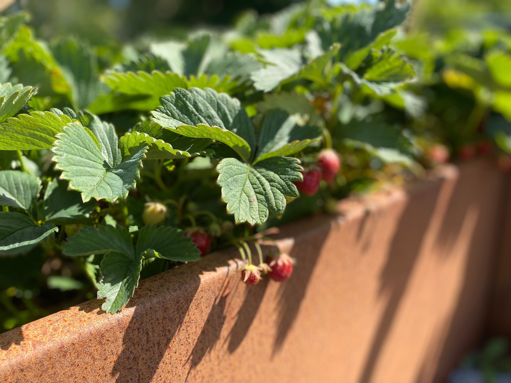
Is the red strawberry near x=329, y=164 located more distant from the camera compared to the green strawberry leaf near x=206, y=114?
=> Yes
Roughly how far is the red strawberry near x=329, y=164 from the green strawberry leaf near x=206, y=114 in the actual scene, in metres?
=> 0.087 metres
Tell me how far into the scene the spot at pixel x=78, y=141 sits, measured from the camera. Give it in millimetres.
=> 246 millimetres
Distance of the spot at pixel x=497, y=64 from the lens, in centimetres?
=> 43.5 centimetres
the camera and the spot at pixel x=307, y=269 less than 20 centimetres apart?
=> No
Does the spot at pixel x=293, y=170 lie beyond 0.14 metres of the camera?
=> Yes
